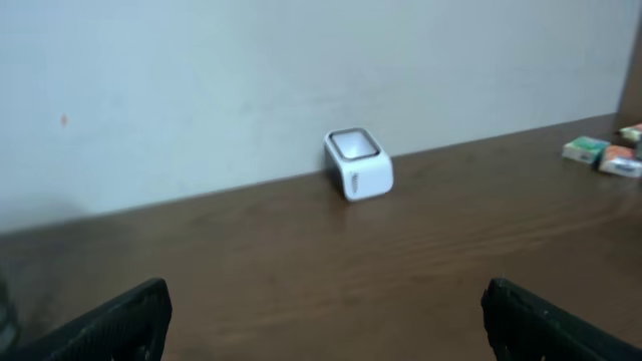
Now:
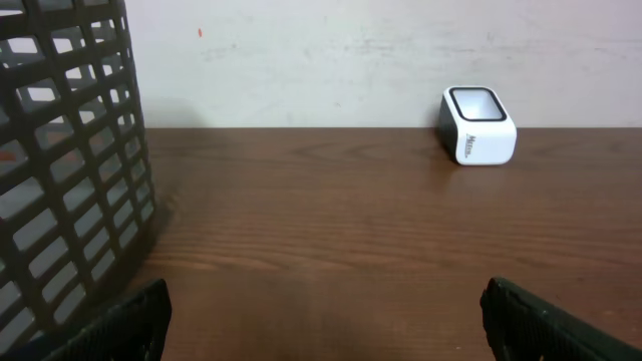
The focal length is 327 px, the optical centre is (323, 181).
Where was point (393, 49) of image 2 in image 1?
[271, 108]
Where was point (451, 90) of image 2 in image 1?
[331, 136]
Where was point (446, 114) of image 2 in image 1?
[330, 158]
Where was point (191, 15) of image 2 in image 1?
[49, 103]
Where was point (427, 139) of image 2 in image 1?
[320, 182]
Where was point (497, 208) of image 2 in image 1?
[388, 234]
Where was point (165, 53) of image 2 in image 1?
[21, 146]
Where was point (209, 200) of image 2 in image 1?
[95, 298]
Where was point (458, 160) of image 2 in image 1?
[348, 198]
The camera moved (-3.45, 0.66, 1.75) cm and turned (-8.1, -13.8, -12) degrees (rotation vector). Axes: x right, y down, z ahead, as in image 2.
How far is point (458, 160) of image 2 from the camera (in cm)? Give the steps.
Match in image 1: (348, 198)
Lens distortion: small
Corrected for the turn = (348, 198) rotated by (8.1, 13.8, 12) degrees = (431, 165)
Shift in x = 431 − 458 = -27 px
Pixels from centre = 431 − 323 = 108 px
Depth = (focal length × move right − pixels from centre × move ahead) ÷ shift = (327 × (-3.45) − 108 × 1.75) ÷ (-27) = (-1128.15 − 189) ÷ (-27) = -1317.15 ÷ (-27) = 48.8 cm
